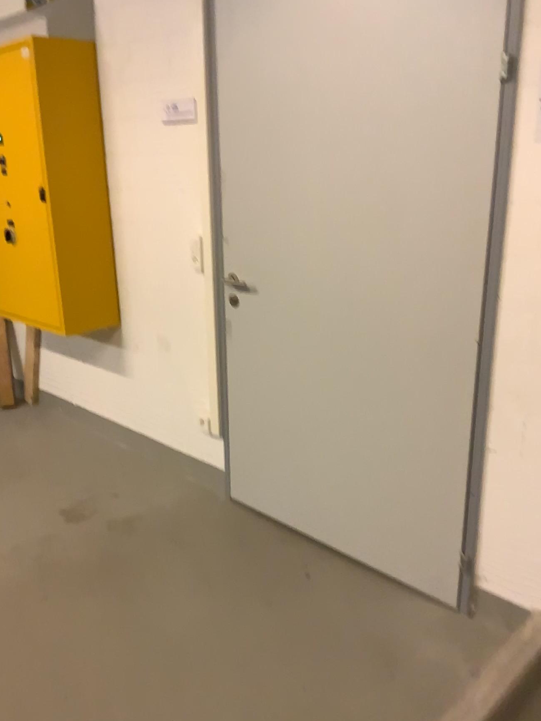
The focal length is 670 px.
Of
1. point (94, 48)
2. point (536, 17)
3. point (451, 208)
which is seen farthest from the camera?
point (94, 48)

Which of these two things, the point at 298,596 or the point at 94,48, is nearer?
the point at 298,596

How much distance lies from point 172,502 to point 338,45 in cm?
198

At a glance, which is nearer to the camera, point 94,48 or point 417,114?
point 417,114

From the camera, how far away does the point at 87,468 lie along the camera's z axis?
3349mm

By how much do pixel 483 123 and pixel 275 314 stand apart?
1040 millimetres

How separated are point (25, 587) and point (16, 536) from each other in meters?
0.38

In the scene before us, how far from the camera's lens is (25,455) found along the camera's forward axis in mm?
3512

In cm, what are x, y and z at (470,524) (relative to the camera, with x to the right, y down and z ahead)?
(65, 53, 216)

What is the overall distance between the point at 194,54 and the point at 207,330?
1.10 m

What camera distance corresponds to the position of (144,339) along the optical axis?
3.26 m

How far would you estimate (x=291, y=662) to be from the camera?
2.06 metres

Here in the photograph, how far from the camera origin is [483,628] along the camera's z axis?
2183 millimetres

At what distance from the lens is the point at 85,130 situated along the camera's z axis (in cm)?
305

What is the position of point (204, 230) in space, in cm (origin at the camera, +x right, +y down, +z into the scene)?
(-27, -54, 274)

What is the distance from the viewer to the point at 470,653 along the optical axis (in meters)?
2.09

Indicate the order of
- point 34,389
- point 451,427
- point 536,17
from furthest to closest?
point 34,389 → point 451,427 → point 536,17

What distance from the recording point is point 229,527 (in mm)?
2805

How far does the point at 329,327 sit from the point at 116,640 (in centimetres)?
127

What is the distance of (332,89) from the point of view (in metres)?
2.15

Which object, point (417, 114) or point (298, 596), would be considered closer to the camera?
point (417, 114)

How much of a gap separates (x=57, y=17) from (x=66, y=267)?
1094mm

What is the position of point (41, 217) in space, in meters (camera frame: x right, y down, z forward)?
(-1.05, -0.65, 3.03)
